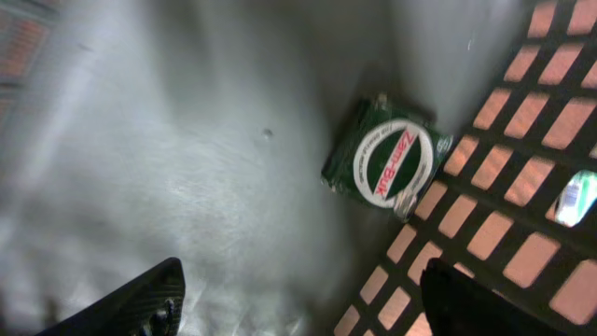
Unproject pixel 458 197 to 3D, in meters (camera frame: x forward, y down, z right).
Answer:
(0.192, 0.019, 0.101)

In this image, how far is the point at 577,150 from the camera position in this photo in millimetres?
152

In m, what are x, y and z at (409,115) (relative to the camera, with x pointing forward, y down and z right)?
(0.184, -0.032, 0.066)

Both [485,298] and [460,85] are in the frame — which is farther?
[460,85]

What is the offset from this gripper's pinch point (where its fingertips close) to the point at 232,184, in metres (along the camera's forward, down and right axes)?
(0.095, -0.024, -0.041)

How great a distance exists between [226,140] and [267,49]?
0.058 m

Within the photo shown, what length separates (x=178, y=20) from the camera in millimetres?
157

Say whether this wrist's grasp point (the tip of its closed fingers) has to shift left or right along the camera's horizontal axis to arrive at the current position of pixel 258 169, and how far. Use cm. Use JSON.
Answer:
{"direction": "left", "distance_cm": 2.5}

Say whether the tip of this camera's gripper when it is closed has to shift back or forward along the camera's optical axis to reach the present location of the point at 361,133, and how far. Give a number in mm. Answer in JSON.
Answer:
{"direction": "forward", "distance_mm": 84}

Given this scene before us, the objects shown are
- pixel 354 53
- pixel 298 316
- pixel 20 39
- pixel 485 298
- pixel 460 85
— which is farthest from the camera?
pixel 298 316

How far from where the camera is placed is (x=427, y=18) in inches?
7.53

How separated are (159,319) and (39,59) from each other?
14.3cm

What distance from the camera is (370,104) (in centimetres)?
18.3

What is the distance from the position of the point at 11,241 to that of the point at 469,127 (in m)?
0.288

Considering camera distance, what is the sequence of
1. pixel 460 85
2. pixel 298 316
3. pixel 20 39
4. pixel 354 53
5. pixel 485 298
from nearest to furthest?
pixel 485 298 → pixel 20 39 → pixel 354 53 → pixel 460 85 → pixel 298 316

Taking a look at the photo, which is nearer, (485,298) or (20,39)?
(485,298)

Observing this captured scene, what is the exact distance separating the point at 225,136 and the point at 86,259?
4.37 inches

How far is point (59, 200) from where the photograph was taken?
166mm

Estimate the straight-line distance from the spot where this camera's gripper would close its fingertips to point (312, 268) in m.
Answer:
0.134

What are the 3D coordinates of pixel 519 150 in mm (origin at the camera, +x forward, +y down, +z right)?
(175, -10, 127)

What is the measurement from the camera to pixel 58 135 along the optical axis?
158 mm

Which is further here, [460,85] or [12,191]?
[460,85]

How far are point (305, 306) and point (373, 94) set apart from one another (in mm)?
164

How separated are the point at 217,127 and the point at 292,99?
0.048 meters

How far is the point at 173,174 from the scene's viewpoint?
0.179 m

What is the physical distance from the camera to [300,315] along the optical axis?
0.766 ft

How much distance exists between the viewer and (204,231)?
195 mm
